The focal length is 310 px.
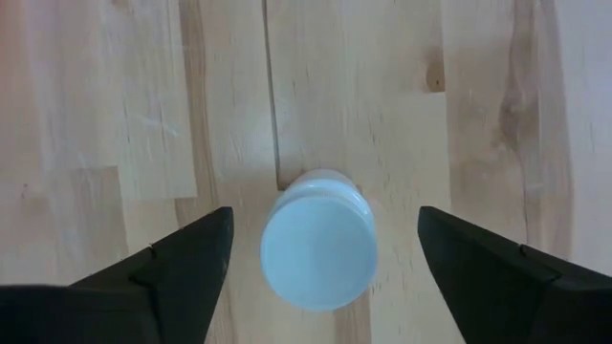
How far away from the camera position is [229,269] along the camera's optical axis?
0.181 m

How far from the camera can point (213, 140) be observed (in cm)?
17.0

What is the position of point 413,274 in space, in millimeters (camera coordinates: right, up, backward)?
(60, -56, -169)

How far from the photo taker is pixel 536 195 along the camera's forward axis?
16.3 cm

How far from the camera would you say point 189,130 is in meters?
0.171

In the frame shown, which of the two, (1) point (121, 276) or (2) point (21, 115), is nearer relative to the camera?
(1) point (121, 276)

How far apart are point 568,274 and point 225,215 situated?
0.087 m

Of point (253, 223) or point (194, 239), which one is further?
point (253, 223)

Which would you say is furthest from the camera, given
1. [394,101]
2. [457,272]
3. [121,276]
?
[394,101]

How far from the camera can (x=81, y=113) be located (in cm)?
17.4

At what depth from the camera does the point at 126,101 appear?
0.172 metres

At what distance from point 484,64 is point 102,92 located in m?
0.205

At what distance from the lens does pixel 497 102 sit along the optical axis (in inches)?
6.27

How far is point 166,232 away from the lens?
0.177 meters

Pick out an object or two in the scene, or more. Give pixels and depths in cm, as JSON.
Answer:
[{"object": "white pill bottle", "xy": [317, 250], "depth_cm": 9.5}]

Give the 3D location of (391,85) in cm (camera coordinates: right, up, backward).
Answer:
(4.6, 4.4, -16.1)

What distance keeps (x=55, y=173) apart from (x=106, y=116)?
1.82 inches

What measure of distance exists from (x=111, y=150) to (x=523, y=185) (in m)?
0.226
